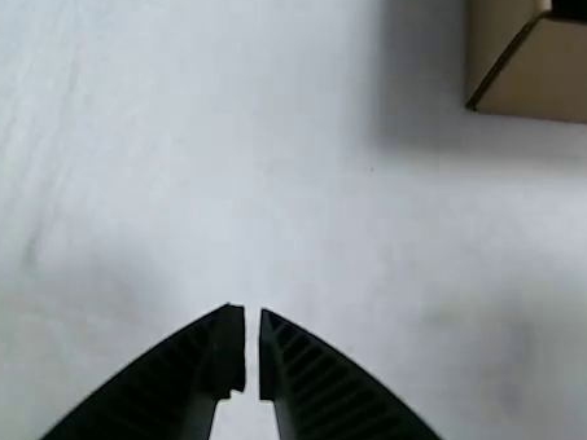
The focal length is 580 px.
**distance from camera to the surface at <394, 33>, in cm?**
around 21.0 cm

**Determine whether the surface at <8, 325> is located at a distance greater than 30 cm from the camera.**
no

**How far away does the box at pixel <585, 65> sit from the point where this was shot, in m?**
around 0.171 m

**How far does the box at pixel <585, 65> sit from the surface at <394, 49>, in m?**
around 0.062 m

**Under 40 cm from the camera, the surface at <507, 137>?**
yes

